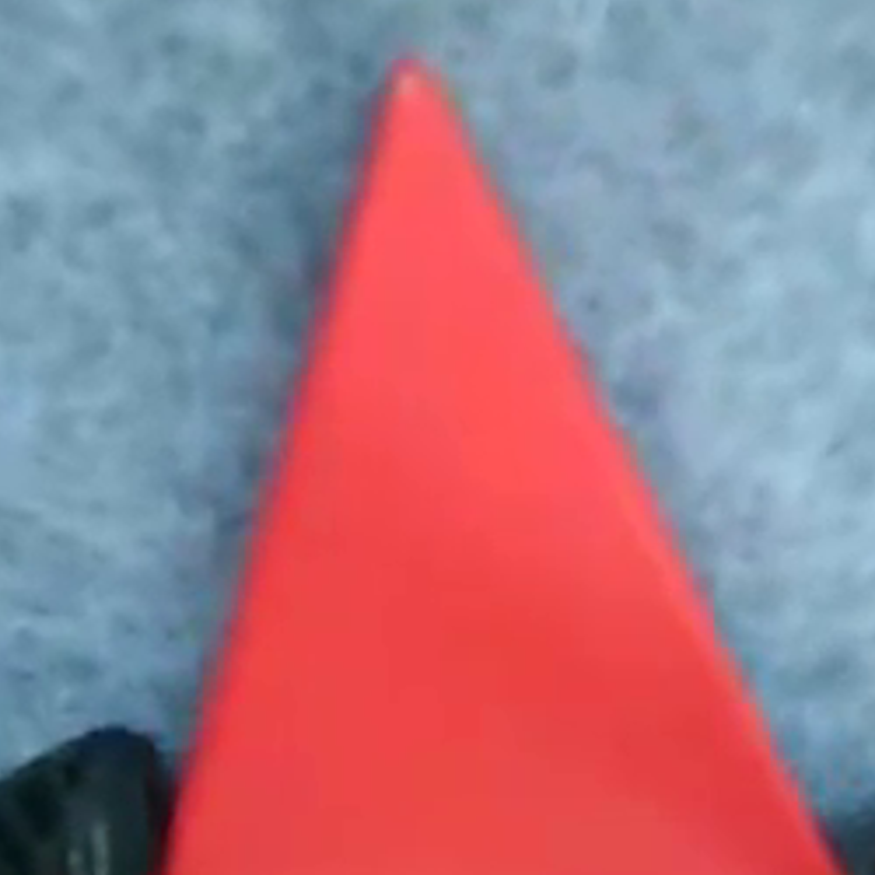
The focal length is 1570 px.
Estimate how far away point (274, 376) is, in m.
0.104
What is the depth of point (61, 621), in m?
0.112
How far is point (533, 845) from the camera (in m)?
0.107
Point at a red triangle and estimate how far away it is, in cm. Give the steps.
Location: (495, 831)
Endpoints: (225, 660), (816, 835)
Apparent size = sqrt((816 - 225)^2 + (835 - 660)^2) = 616 px
True size: about 4.1 cm
Depth = focal length * true size / apparent size = 1570 * 4.1 / 616 = 10.4 cm
